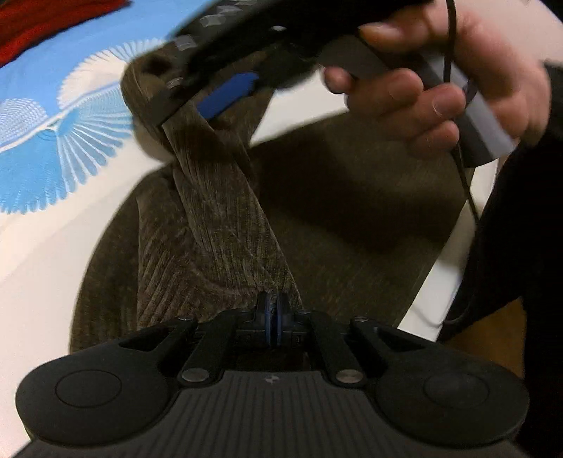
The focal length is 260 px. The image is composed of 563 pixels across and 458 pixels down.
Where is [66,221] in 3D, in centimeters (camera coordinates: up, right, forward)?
(1.2, -20.3, 19.5)

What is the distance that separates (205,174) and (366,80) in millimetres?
139

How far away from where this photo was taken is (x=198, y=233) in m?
0.199

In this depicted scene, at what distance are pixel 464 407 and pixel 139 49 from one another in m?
0.583

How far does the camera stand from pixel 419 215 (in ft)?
0.976

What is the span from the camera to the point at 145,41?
37.1 cm

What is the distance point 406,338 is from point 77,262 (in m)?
0.245

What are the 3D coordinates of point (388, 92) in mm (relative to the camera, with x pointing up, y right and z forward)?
(80, 64, 123)

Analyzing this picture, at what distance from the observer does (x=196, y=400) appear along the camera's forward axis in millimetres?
49

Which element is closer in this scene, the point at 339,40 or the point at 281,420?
the point at 281,420

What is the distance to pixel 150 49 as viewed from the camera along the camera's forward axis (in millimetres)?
356

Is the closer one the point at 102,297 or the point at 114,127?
the point at 102,297

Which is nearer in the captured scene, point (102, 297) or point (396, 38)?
point (396, 38)

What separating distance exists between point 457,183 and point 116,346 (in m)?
0.474

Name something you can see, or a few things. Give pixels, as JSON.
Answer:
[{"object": "dark sleeve", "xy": [556, 101]}, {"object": "pants", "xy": [218, 218]}]

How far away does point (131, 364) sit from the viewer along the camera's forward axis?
0.059 metres

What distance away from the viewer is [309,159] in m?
0.297

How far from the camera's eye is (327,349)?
0.074 m
